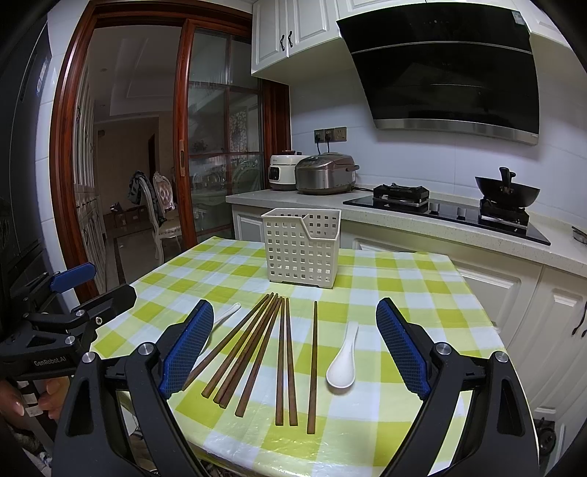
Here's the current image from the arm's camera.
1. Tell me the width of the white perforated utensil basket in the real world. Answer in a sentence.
The estimated width of the white perforated utensil basket is 14.7 cm.
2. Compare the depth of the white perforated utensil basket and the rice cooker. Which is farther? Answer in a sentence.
Comparing the white perforated utensil basket with the rice cooker, the object at greater depth is the rice cooker.
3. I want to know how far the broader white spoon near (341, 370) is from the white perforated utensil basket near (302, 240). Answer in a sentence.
The straight-line distance between the broader white spoon near (341, 370) and the white perforated utensil basket near (302, 240) is 25.3 cm.
